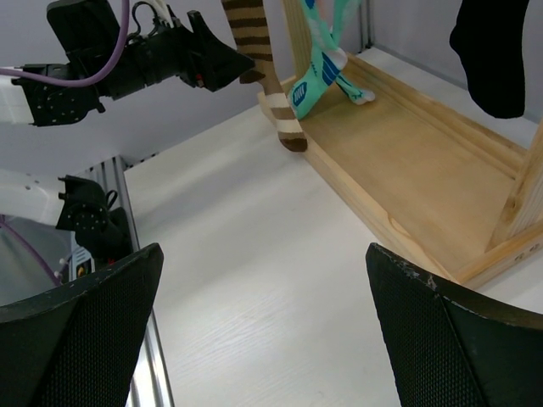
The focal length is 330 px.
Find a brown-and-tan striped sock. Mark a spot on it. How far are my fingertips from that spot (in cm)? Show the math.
Where the fingertips would meet: at (263, 251), depth ≈ 14.9 cm
Brown-and-tan striped sock: at (246, 14), depth ≈ 45.3 cm
Forward = object depth - fingertip depth = 45.3 - 14.9 = 30.4 cm
Right of the fingertips ≈ -3.1 cm
Down from the fingertips ≈ -28.3 cm
Straight-line distance = sqrt(forward^2 + right^2 + down^2) = sqrt(30.4^2 + (-3.1)^2 + (-28.3)^2) = 41.6 cm
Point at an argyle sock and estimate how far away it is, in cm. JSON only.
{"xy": [328, 58], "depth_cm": 60.7}
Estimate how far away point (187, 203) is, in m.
0.65
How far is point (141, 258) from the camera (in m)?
0.12
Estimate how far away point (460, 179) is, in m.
0.52
